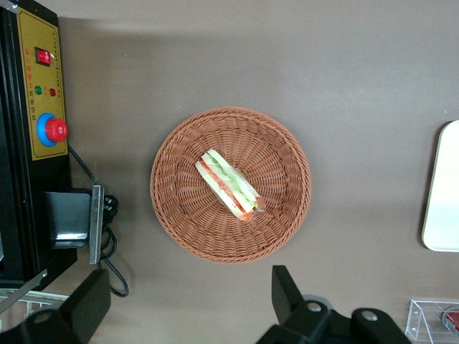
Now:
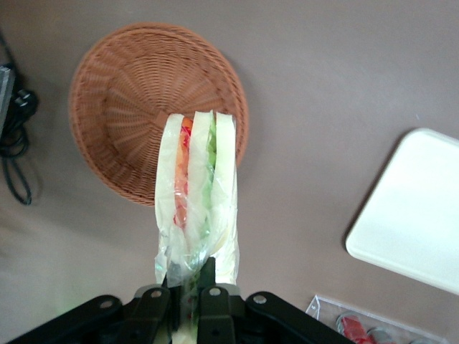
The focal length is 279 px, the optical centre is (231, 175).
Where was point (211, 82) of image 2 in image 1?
[262, 140]
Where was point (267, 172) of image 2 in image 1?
[330, 200]
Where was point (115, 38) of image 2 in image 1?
[180, 132]
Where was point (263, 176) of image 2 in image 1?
[328, 204]
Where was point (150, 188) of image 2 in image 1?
[236, 247]
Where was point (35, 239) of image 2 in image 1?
[137, 326]
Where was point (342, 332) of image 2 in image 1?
[452, 328]
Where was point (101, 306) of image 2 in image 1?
on the gripper
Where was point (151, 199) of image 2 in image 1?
[240, 256]
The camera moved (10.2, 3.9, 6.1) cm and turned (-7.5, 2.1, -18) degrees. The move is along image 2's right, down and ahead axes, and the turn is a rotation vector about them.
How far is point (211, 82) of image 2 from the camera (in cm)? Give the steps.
Match in image 1: (262, 140)
Lens distortion: small
With the camera's turn undone = (262, 140) rotated by (7.5, -2.1, 18) degrees = (268, 113)
Disparity in x = 268 - 211 = 57 px
Pixels from centre = 268 - 231 = 37 px
Depth = (focal length * move right - pixels from centre * move ahead) / disparity = (279 * 10.2 - 37 * 6.1) / 57 = (2845.8 - 225.7) / 57 = 2620.1 / 57 = 46.0 cm
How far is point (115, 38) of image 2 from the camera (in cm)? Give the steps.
Match in image 1: (180, 132)
Lens distortion: small
With the camera's turn undone = (180, 132) rotated by (7.5, -2.1, 18) degrees = (190, 78)
Disparity in x = 190 - 115 = 75 px
Pixels from centre = 190 - 231 = -41 px
Depth = (focal length * move right - pixels from centre * move ahead) / disparity = (279 * 10.2 - (-41) * 6.1) / 75 = (2845.8 - (-250.1)) / 75 = 3095.9 / 75 = 41.3 cm
